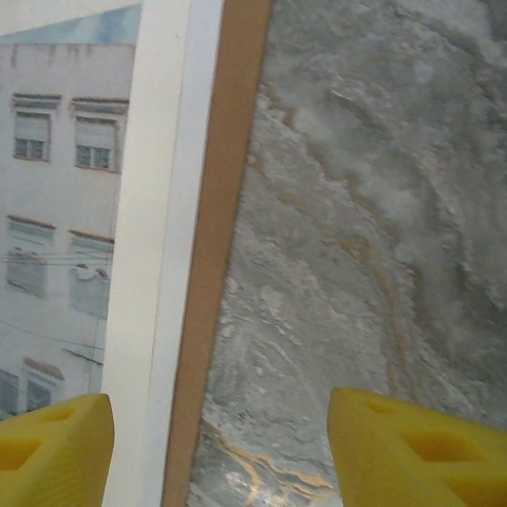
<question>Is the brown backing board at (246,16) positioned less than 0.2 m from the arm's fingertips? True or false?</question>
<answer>true</answer>
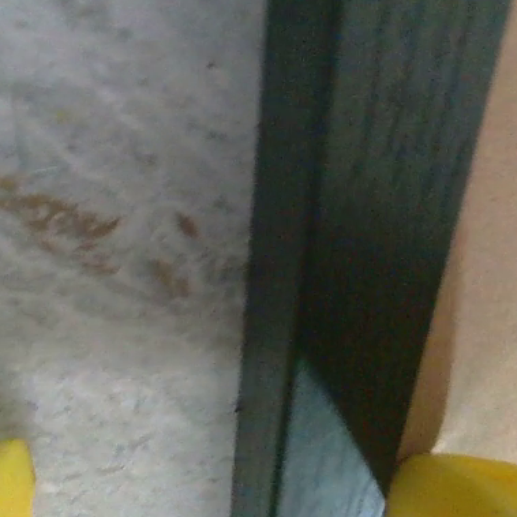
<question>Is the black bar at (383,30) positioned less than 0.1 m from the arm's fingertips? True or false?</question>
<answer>true</answer>
